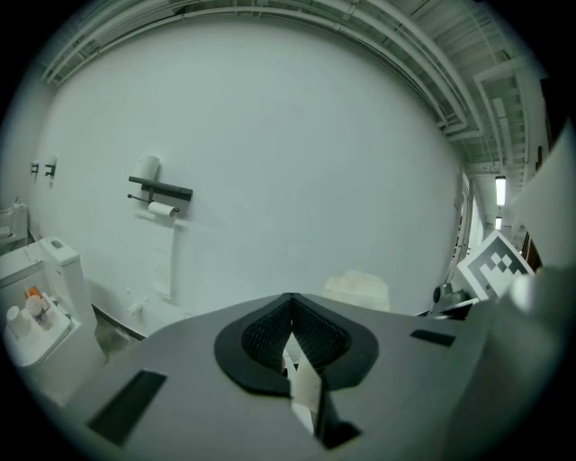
* **the point at (238, 136) depth from viewpoint:** 49.4 cm
* **closer: the point at (173, 151) or the point at (260, 329):** the point at (260, 329)
* **farther from camera (the point at (181, 171) vs the point at (371, 175)):** the point at (371, 175)
* **the point at (214, 288) distance from lens:** 55.0 cm
* **Euclidean the point at (260, 329)–the point at (238, 136):** 65.7 cm
* **line length the point at (173, 151) to the point at (181, 171):** 11.2 cm
* **range to the point at (296, 210):** 57.8 cm
